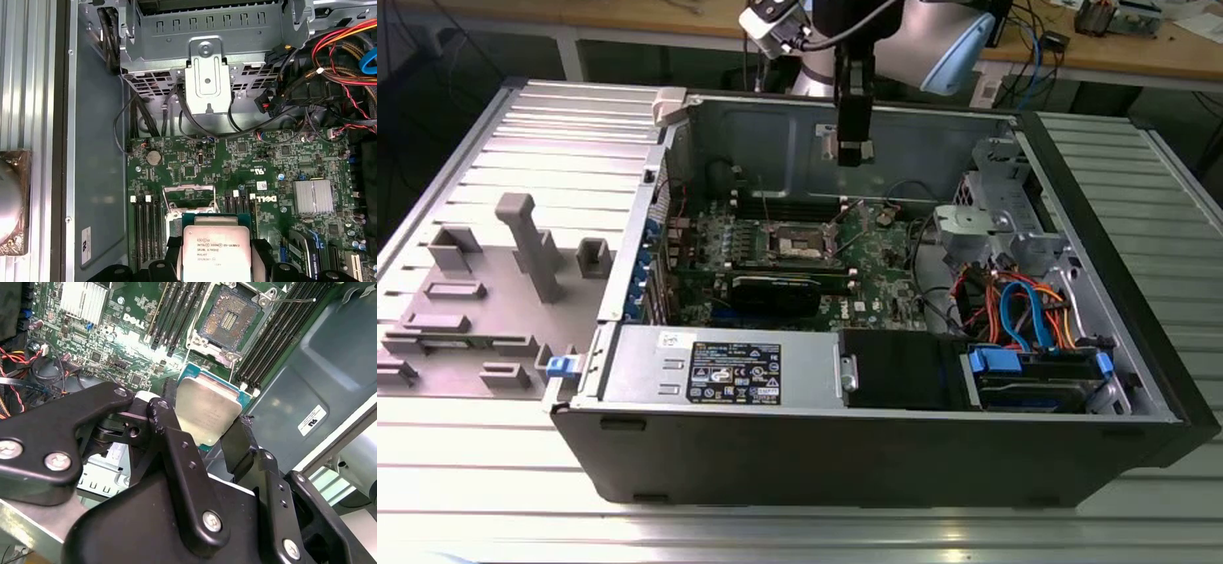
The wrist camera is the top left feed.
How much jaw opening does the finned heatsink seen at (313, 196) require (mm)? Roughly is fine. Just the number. 48
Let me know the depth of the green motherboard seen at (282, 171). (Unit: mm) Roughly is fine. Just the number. 315
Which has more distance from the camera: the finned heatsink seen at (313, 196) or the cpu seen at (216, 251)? finned heatsink
